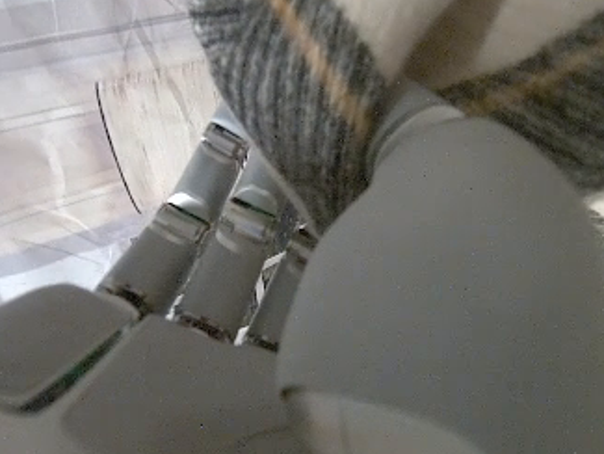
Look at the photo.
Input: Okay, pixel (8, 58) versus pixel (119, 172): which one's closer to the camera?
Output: pixel (8, 58)
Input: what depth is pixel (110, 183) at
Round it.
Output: 14 inches
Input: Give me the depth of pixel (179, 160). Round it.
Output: 15 inches
